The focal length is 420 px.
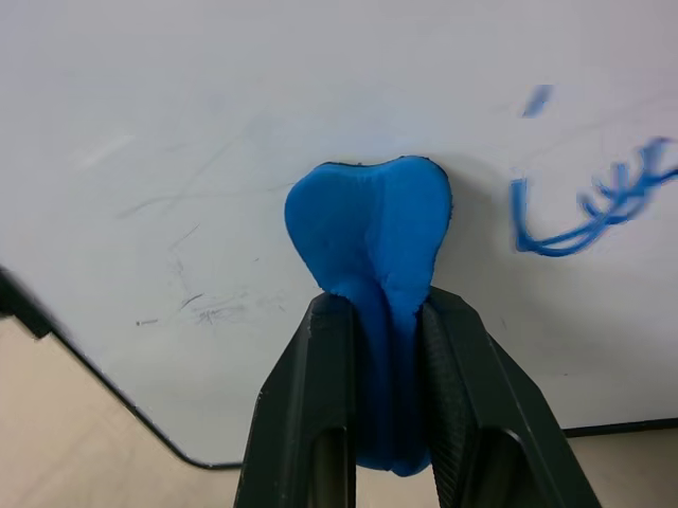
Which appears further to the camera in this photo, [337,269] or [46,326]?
[46,326]

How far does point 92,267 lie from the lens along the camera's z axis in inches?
4.90

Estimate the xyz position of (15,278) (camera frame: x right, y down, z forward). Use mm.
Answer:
(-99, 8, 128)

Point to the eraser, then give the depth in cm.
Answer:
(368, 248), 8.8 cm

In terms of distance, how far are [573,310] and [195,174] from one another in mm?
103

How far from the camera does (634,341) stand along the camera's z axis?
0.111 meters

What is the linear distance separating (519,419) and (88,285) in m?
0.124

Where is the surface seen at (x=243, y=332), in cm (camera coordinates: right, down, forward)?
(-2.9, 2.5, 13.2)

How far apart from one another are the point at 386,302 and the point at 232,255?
5.0cm

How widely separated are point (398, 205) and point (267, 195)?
0.035 m

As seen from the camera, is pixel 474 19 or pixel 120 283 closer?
pixel 474 19

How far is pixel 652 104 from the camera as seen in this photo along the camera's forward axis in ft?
0.267

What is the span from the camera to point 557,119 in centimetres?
8.5

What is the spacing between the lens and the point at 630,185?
0.090 m

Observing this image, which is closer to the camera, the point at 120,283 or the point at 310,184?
the point at 310,184

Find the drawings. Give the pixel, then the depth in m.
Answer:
[601, 220], 0.095 m

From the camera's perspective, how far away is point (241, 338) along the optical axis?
0.134 m

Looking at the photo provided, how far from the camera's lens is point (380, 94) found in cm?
8.7

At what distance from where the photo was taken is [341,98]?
0.089 meters
